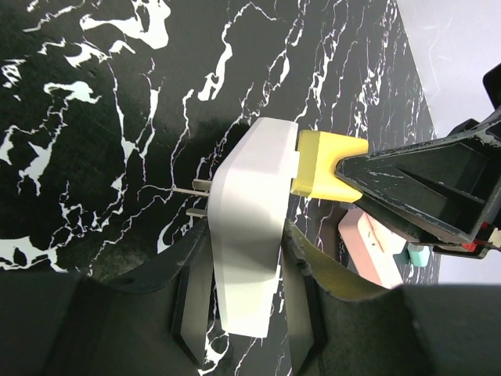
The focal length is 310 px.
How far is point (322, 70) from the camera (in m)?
0.317
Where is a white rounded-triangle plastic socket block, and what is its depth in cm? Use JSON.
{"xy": [247, 204], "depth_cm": 12.2}
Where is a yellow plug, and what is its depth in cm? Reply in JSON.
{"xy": [322, 149], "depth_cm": 19.4}
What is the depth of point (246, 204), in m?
0.122
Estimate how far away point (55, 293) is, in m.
0.032
